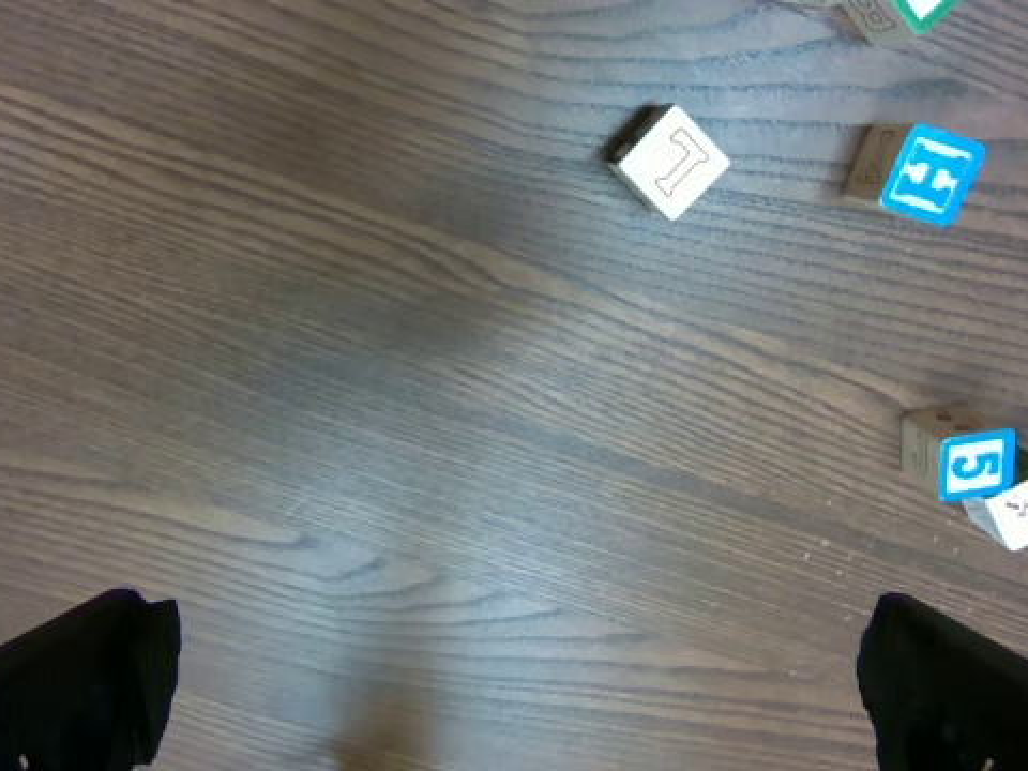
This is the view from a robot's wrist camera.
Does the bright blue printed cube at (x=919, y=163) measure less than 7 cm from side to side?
Yes
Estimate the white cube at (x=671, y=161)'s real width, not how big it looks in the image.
3.2 cm
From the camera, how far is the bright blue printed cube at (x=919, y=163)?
25.1 cm
